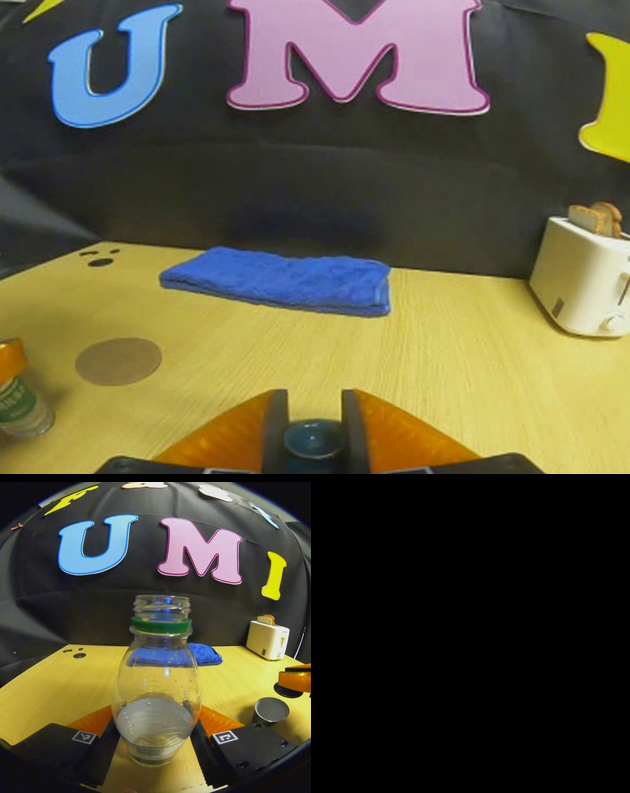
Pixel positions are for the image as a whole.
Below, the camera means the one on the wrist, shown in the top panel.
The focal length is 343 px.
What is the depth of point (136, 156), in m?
0.556
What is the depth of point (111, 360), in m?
0.306
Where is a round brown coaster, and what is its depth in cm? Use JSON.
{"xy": [118, 360], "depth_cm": 30.7}
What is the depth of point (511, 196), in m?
0.472
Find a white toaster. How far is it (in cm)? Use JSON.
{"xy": [596, 277], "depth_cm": 32.0}
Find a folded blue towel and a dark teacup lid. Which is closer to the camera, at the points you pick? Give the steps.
Folded blue towel: pixel (275, 280), depth ~ 48.9 cm
Dark teacup lid: pixel (314, 441), depth ~ 10.6 cm
Comparison: 10.6 < 48.9
Closer to the camera: dark teacup lid
